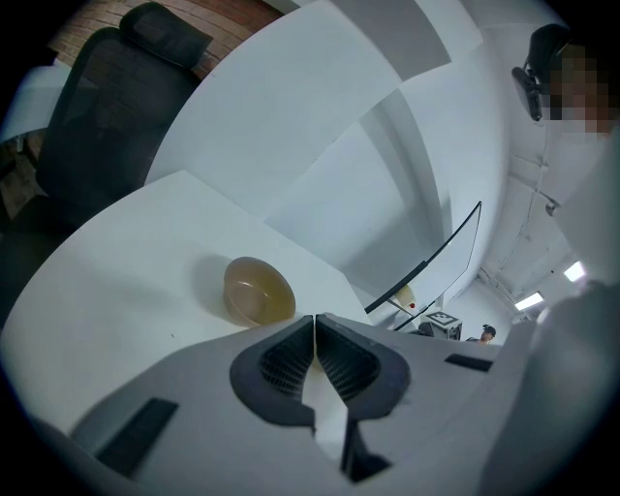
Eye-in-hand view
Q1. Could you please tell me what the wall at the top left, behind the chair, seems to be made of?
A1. Brick or wood

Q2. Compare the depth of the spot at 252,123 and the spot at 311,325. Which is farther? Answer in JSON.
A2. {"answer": "spot at 252,123"}

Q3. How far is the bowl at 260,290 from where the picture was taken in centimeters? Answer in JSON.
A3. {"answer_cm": 22.5}

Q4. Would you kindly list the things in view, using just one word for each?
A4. Bowl, chair, table, gripper, monitor, lights

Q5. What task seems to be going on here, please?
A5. Tabletop manipulation with a gripper

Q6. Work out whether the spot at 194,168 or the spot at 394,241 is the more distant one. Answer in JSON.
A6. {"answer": "spot at 394,241"}

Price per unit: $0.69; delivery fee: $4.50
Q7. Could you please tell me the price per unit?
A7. The price per unit is $0.69.

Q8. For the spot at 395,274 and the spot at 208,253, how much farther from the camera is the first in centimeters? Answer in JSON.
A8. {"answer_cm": 103.1}

